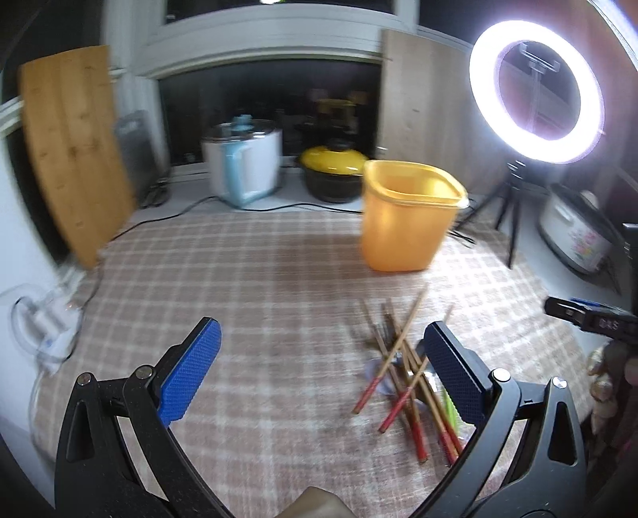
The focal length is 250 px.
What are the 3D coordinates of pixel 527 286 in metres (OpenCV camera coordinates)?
(0.401, 0.066, 0.344)

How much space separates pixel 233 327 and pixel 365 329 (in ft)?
0.535

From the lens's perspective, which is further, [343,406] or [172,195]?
[172,195]

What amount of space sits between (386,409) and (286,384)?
4.37 inches

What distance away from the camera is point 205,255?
14.66 inches

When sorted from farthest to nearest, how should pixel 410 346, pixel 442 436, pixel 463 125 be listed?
pixel 463 125 → pixel 410 346 → pixel 442 436

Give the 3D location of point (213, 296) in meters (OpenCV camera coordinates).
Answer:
(-0.148, 0.061, 0.314)

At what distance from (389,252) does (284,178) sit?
36.4 centimetres

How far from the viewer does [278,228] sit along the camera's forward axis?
1.426 feet

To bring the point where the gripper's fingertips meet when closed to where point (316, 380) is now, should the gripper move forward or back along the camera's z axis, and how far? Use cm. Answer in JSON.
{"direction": "forward", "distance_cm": 10.9}

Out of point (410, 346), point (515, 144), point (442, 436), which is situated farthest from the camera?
point (515, 144)

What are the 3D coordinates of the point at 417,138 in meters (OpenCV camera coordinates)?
(0.240, -0.280, 0.523)

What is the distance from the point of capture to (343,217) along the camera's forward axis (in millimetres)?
470

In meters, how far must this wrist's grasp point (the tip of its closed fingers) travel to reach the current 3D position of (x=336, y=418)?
0.155

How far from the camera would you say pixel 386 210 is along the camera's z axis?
0.282 m

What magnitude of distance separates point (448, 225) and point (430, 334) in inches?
10.05

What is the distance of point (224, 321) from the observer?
286 millimetres

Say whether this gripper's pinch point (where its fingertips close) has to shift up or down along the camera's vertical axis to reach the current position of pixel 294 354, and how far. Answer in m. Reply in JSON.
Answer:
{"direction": "down", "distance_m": 0.082}

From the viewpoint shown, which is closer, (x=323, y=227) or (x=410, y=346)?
(x=410, y=346)

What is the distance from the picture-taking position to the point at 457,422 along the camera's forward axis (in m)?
0.192

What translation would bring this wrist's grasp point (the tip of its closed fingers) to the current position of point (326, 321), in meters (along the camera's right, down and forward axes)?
(0.008, 0.052, 0.168)

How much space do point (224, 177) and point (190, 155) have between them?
32.9 centimetres

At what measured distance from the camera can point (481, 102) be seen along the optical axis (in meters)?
0.288

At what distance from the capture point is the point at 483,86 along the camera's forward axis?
266 millimetres

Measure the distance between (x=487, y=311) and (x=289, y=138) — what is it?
620 millimetres

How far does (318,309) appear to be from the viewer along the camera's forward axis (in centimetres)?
31.1

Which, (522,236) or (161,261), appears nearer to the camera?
(161,261)
